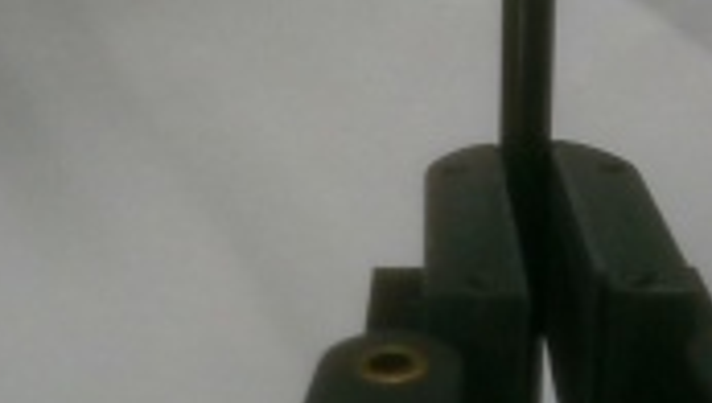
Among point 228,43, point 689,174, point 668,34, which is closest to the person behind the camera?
point 689,174

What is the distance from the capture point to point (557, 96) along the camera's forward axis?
9.38 inches

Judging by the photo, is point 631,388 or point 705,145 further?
point 705,145

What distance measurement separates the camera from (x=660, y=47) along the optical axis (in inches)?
9.46

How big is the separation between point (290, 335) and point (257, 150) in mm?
58

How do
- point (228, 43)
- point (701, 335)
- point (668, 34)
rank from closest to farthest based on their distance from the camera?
point (701, 335), point (668, 34), point (228, 43)

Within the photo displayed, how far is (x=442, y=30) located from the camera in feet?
0.85

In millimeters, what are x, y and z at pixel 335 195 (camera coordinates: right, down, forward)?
(-5, -2, 236)

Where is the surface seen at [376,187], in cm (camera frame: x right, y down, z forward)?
(0.6, -0.4, 23.5)

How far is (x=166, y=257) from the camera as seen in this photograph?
0.777 feet

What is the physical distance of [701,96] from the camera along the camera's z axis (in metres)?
0.23

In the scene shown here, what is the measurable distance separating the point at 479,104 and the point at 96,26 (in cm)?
12.9

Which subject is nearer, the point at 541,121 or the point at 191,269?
the point at 541,121

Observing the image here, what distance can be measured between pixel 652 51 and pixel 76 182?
16.4 cm

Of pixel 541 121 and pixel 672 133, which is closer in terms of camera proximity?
pixel 541 121

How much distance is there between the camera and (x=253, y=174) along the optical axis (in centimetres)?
24.6

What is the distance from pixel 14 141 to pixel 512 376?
233 millimetres

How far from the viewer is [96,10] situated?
11.66 inches

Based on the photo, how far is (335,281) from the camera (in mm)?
222

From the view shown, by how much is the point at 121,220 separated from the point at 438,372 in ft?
0.65

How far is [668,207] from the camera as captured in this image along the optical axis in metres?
0.21

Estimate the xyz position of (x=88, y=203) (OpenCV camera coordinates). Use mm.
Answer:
(-72, 0, 252)

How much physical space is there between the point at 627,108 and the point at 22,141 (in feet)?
0.57
